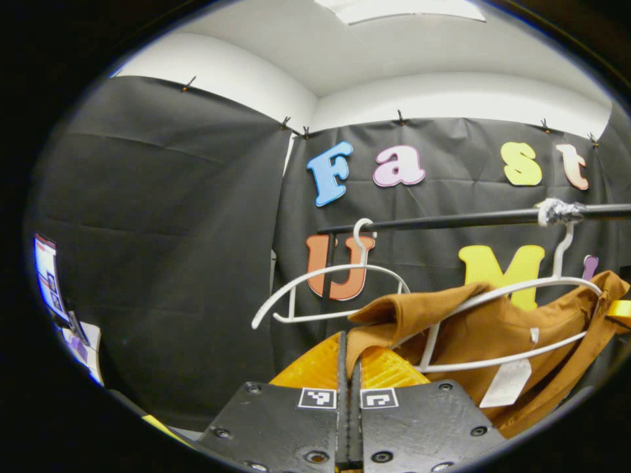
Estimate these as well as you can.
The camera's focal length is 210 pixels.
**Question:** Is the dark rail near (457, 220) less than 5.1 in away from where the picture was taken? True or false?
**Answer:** False.

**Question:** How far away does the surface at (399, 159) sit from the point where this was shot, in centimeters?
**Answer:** I'd estimate 79.3 cm.

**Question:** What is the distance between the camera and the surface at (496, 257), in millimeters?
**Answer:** The depth is 503 mm.

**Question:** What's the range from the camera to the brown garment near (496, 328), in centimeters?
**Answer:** Looks like 11.7 cm.

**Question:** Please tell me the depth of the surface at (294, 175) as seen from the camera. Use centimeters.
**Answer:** Roughly 99.6 cm from the viewpoint.

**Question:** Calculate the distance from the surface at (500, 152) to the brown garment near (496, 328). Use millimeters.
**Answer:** Estimated: 860 mm.

